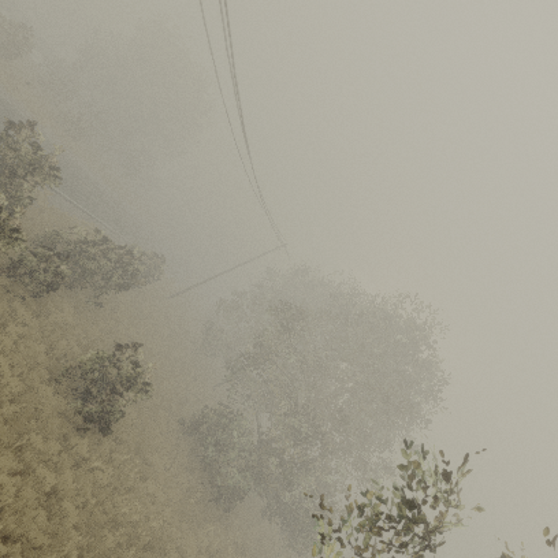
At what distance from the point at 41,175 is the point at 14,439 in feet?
32.8

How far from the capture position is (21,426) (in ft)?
42.7

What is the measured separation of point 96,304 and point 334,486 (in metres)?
18.1

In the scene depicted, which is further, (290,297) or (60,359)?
(290,297)

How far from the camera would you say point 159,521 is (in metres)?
16.9

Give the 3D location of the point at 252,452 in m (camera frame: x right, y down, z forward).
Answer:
(-1.14, 8.69, 24.52)

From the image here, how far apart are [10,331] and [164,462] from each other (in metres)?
9.19

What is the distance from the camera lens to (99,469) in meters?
15.9

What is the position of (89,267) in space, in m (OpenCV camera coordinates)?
(-8.29, -0.73, 21.00)

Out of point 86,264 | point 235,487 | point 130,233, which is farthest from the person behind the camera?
point 130,233

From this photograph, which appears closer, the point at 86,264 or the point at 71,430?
the point at 71,430

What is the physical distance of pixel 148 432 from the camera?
21.0 m

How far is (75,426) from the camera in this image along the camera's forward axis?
53.8 ft

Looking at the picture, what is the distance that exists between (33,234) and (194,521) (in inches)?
570

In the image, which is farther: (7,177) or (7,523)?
(7,177)

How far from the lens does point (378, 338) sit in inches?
1017

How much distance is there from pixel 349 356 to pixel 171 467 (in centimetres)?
1053

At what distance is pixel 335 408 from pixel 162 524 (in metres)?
13.5

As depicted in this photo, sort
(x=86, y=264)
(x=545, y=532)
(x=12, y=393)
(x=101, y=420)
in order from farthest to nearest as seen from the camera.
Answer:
(x=86, y=264) → (x=101, y=420) → (x=12, y=393) → (x=545, y=532)
